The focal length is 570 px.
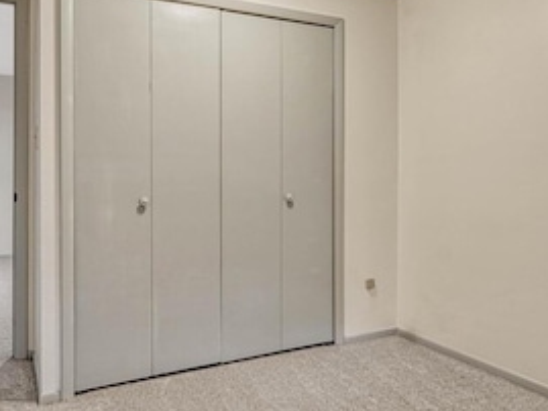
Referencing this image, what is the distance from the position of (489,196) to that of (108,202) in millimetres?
2078

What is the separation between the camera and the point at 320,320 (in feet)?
12.2

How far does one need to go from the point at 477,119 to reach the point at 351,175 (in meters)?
0.92

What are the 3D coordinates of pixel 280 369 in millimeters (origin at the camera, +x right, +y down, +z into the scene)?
(54, 948, 3348)

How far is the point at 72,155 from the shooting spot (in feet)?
9.81

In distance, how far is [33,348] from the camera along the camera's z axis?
367 cm

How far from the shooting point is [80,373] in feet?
10.1

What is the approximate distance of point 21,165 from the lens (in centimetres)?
367

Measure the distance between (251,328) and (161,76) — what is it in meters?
1.56

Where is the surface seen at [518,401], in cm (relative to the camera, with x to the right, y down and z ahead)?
(123, 98, 275)

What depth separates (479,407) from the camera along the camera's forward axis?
8.86 ft

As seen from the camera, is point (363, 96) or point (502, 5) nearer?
point (502, 5)

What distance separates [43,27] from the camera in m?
2.91

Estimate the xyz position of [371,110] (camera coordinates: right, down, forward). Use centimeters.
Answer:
(68, -64, 381)

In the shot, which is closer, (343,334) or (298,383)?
(298,383)

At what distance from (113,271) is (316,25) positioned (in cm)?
193

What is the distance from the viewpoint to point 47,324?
2.97 meters

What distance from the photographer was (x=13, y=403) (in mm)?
3004

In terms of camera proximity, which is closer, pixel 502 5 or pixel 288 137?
pixel 502 5

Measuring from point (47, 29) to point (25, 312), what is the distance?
178cm

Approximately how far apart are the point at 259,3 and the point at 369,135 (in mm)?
1109
